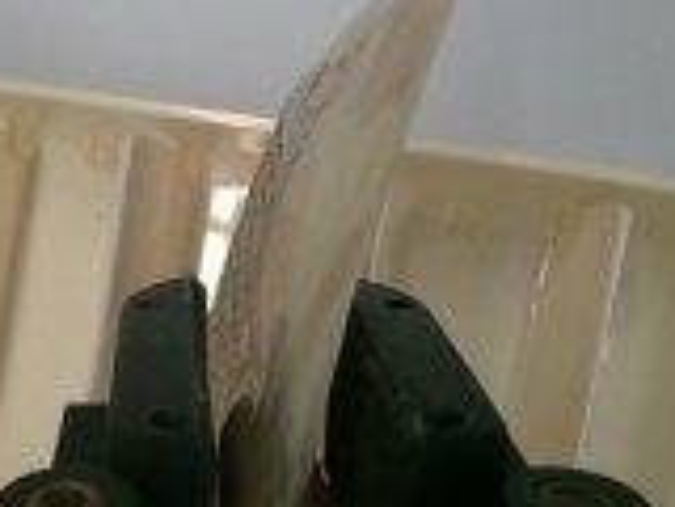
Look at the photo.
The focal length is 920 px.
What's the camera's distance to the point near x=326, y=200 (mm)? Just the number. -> 100
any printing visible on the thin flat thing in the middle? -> yes, rows of small dark marks
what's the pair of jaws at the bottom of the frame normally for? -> gripping and holding objects
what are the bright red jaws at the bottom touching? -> jaws are black, not red; touching a thin pale item
